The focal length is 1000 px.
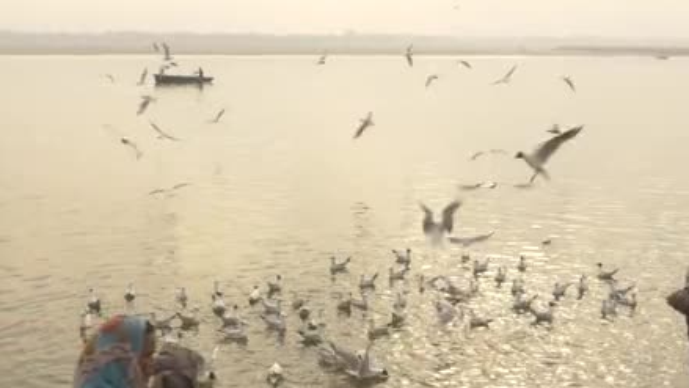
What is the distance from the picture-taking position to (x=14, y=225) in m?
21.4

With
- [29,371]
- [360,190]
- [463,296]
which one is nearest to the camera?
[29,371]

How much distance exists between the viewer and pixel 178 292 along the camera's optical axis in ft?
48.5

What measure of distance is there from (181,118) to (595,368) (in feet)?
142

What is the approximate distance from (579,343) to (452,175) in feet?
60.2

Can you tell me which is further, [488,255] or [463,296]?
[488,255]

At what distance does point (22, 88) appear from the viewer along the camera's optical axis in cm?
7879

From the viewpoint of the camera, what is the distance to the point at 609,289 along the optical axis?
15.3 metres

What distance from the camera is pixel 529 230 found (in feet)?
69.6

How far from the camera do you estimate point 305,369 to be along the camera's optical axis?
11948mm

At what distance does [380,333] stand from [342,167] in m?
19.4

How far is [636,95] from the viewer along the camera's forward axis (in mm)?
77960

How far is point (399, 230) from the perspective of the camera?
2133cm

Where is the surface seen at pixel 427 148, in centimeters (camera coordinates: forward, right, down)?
(3909, 323, -177)

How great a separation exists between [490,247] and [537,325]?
5665mm

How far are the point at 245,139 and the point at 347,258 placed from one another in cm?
2474

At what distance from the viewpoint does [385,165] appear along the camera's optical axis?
33.2 meters

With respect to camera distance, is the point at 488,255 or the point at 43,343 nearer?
the point at 43,343

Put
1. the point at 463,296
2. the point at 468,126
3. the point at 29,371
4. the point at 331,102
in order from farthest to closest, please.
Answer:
the point at 331,102, the point at 468,126, the point at 463,296, the point at 29,371

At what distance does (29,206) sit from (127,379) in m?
21.0

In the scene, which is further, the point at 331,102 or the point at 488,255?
the point at 331,102

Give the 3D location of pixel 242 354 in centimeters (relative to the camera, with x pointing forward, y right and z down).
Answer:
(1254, -128, 201)

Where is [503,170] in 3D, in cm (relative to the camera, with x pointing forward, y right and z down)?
(3211, 505, -75)
